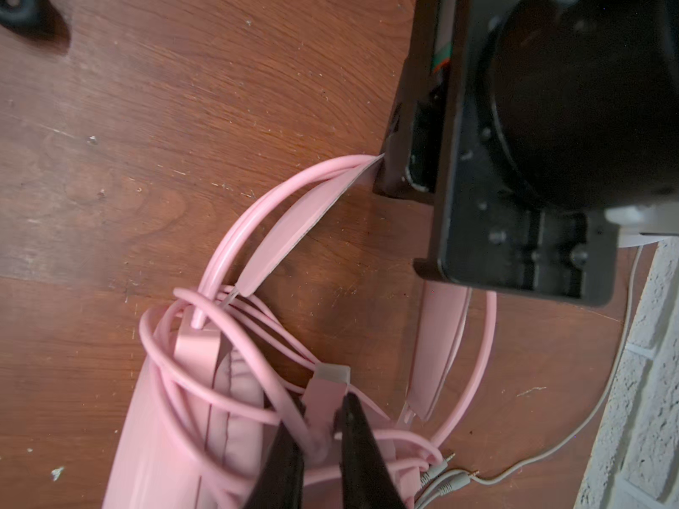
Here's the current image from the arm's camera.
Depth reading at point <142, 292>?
15.7 centimeters
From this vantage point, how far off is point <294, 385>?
20.6 centimeters
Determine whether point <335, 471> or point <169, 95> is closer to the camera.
point <335, 471>
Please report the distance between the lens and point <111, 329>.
15.3 centimeters
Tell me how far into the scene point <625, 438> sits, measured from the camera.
43.7 centimeters
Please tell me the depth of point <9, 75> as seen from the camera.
12.0 centimeters
